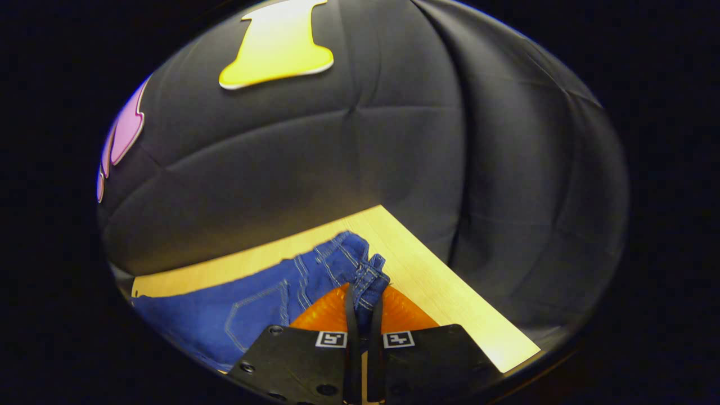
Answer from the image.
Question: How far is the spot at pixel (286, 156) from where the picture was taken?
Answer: Maybe 0.237 m.

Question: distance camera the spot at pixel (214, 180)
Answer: Its depth is about 0.204 m.

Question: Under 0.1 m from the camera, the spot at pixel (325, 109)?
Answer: nope

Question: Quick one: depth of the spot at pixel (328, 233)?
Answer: Somewhere near 0.339 m.

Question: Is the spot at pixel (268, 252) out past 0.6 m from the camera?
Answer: nope

